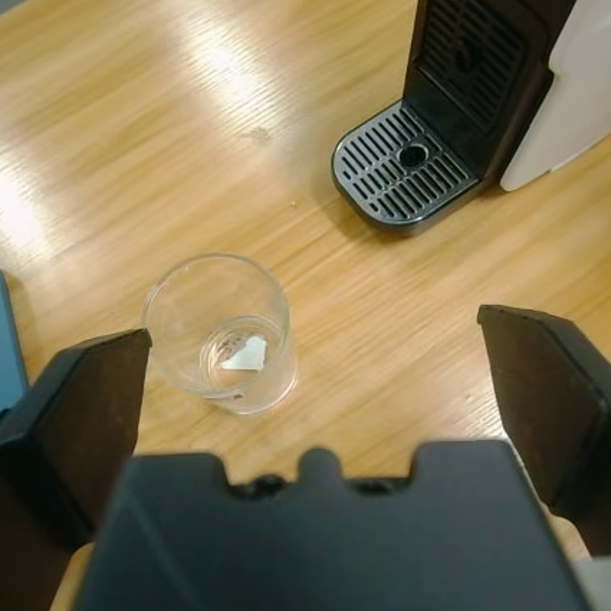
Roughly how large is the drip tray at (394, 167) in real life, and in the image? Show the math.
True span ≈ 8.2 cm
Edges: (355, 128), (436, 212)
Span in pixels = √((436 - 355)² + (212 - 128)²) = 117 px
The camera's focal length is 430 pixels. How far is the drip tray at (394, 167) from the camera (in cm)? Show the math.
Distance from the camera = focal length · true span / span in pixels = 430 · 8.2 / 117 = 30.1 cm
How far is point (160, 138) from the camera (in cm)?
33.3
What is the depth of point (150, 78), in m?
0.349
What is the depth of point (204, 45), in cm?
35.5
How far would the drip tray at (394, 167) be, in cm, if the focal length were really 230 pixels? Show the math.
Distance from the camera = focal length · true span / span in pixels = 230 · 8.2 / 117 = 16.1 cm
